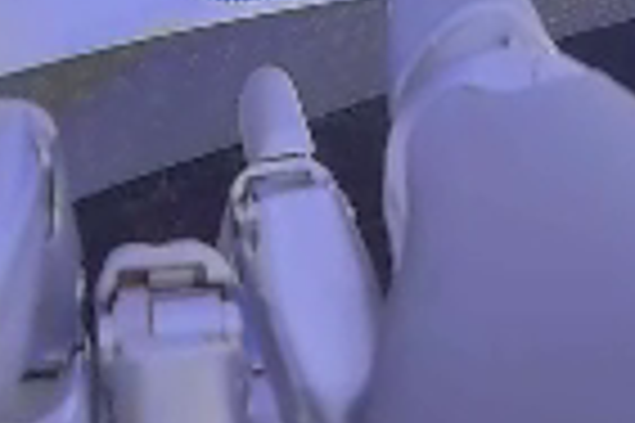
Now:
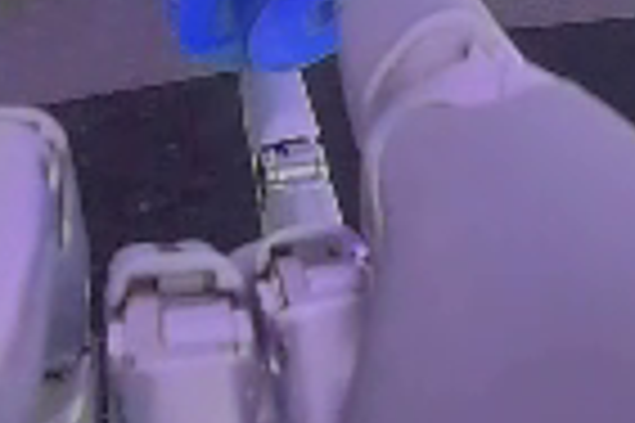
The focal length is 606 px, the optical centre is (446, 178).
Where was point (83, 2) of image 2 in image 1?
[202, 61]
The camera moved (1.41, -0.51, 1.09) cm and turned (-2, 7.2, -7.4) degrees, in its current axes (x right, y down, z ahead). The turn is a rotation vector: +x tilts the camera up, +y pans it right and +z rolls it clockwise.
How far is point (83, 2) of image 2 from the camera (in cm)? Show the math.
In image 1: (202, 61)
Lens distortion: too large to triangulate
Estimated depth ~ 16.5 cm
